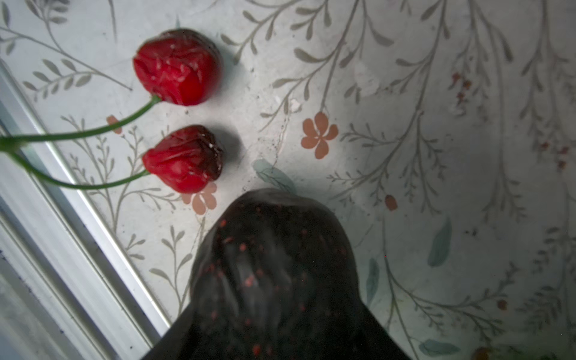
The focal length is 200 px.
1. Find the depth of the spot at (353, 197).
~10.0 centimeters
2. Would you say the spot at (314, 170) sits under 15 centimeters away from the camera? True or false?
true
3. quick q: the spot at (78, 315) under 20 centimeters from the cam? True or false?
true
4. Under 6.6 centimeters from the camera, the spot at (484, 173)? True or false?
false
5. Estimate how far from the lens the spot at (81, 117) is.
~9.4 centimeters
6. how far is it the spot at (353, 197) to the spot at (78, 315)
~16.7 centimeters
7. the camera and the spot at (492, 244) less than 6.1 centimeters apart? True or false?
false
